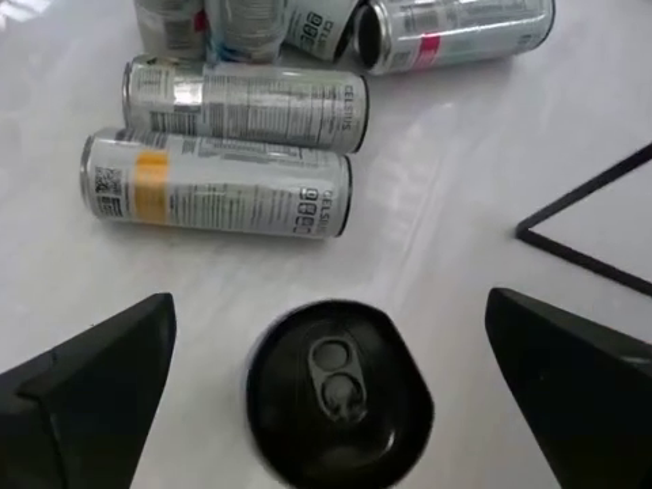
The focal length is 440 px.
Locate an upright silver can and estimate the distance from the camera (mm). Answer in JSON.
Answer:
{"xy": [337, 394], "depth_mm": 122}

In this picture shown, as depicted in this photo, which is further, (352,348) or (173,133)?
(173,133)

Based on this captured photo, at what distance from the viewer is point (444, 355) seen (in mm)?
302

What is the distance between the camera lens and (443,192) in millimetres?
348

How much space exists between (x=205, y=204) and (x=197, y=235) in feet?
0.177

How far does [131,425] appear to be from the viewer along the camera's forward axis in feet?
0.269

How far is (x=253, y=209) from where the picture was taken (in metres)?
0.249

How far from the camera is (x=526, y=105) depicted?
399 millimetres

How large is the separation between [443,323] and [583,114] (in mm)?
247

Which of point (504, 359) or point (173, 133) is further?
point (173, 133)

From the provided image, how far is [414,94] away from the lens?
1.230 ft

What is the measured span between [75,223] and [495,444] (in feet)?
1.004

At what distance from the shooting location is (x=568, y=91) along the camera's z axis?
0.417 m

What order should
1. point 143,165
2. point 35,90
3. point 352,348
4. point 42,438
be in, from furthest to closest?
point 35,90
point 143,165
point 352,348
point 42,438

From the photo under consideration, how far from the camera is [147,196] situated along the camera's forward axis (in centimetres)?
23.7

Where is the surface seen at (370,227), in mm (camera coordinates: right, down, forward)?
(31, -12, 323)

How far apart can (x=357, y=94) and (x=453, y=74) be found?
5.75 inches

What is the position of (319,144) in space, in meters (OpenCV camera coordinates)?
(-0.005, -0.066, 0.291)
